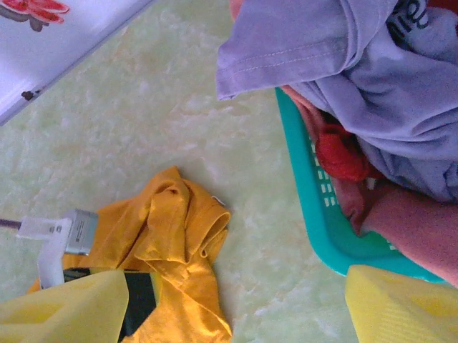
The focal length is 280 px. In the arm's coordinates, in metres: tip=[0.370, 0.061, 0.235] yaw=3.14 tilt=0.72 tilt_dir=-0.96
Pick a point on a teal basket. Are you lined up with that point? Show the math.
Teal basket: at (315, 221)
Where the gripper would land if lowered vertically: (308, 243)
Offset right in the image ≈ 0.005 m
Offset up in the image ≈ 0.014 m
Image right, in the arm's axes = (cos(yaw), sin(yaw)) = (cos(3.14), sin(3.14)) = (-1.000, 0.002)
Image up, in the arm's axes = (-sin(yaw), cos(yaw)) = (-0.002, -1.000)
Move = offset right × image right + offset up × image up = 0.005 × (-1.000, 0.002) + 0.014 × (-0.002, -1.000) = (-0.005, -0.014) m
Target = tip + move = (0.370, 0.061) + (-0.005, -0.014) = (0.365, 0.047) m
Distance to move = √((-0.005)² + (-0.014)²) = 0.015 m
Lined up (within 0.02 m)? 0.015 < 0.02, so yes
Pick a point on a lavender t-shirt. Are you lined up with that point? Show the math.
Lavender t-shirt: at (372, 64)
Where the gripper would land if lowered vertically: (308, 243)
Offset right in the image ≈ 0.049 m
Offset up in the image ≈ 0.111 m
Image right, in the arm's axes = (cos(yaw), sin(yaw)) = (cos(3.14), sin(3.14)) = (-1.000, 0.002)
Image up, in the arm's axes = (-sin(yaw), cos(yaw)) = (-0.002, -1.000)
Move = offset right × image right + offset up × image up = 0.049 × (-1.000, 0.002) + 0.111 × (-0.002, -1.000) = (-0.049, -0.111) m
Target = tip + move = (0.370, 0.061) + (-0.049, -0.111) = (0.321, -0.050) m
Distance to move = √((-0.049)² + (-0.111)²) = 0.121 m
Lined up (within 0.02 m)? 0.121 ≥ 0.02, so no
